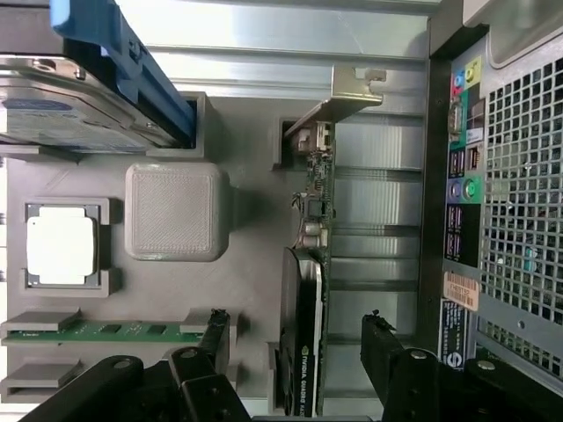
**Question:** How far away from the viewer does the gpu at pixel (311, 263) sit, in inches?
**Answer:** around 6.6 inches

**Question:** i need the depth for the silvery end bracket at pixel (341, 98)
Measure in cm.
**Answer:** around 12.0 centimetres

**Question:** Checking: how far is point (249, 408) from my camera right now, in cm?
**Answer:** around 25.0 centimetres

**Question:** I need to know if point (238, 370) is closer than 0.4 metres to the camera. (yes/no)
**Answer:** yes

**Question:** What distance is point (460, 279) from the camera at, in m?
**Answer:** around 0.212 metres

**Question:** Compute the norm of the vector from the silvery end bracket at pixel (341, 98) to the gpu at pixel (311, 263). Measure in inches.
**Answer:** around 3.2 inches

